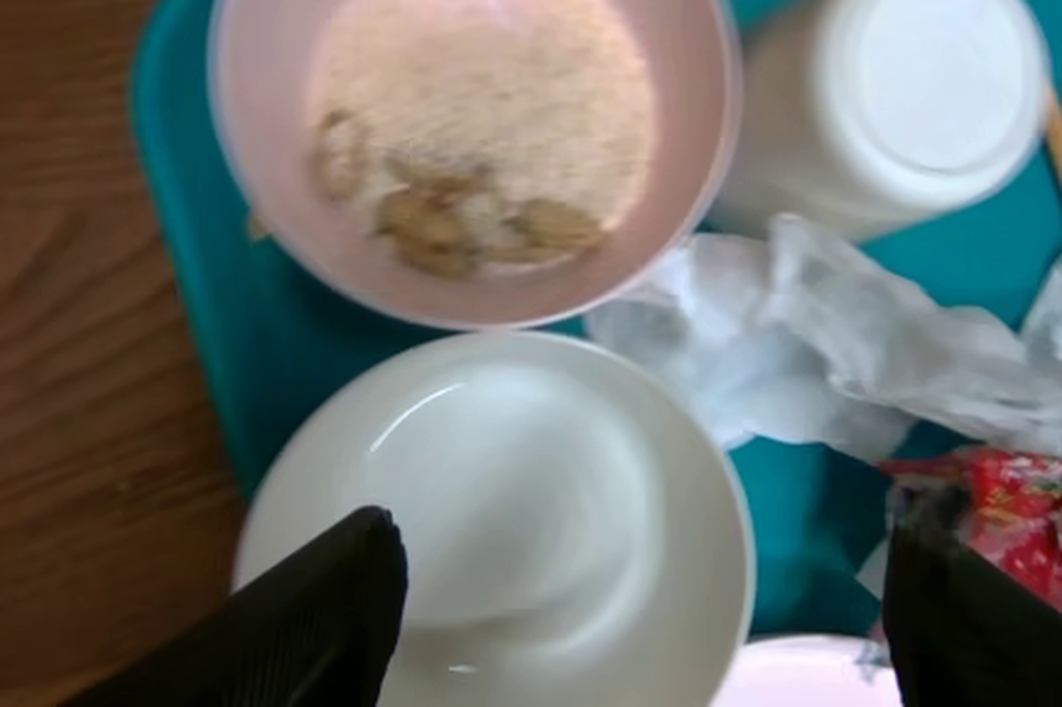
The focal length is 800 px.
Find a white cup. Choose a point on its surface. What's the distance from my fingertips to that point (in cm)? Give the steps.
Where the fingertips would meet: at (639, 550), depth ~ 9.5 cm
White cup: at (898, 65), depth ~ 16.6 cm
Ahead = object depth - fingertip depth = 16.6 - 9.5 = 7.1 cm
Right of the fingertips ~ 5.3 cm
Down from the fingertips ~ -7.6 cm
Straight-line distance = sqrt(ahead**2 + right**2 + down**2) = sqrt(7.1**2 + 5.3**2 + (-7.6)**2) = 11.7 cm
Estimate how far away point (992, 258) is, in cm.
26.2
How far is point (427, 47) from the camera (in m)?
0.215
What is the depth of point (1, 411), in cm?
20.7
